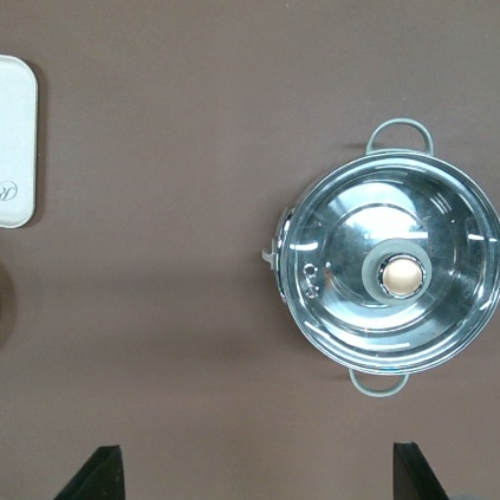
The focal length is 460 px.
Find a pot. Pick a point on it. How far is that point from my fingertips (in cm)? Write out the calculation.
Where the fingertips would meet: at (258, 452), depth ≈ 16.4 cm
Pot: at (387, 257), depth ≈ 44.8 cm
Forward = object depth - fingertip depth = 44.8 - 16.4 = 28.4 cm
Right of the fingertips ≈ 10.7 cm
Down from the fingertips ≈ -8.8 cm
Total distance = √(forward² + right² + down²) = √(28.4² + 10.7² + (-8.8)²) = 31.6 cm
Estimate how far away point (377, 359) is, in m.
0.520
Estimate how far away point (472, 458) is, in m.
0.666
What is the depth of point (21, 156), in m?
0.604
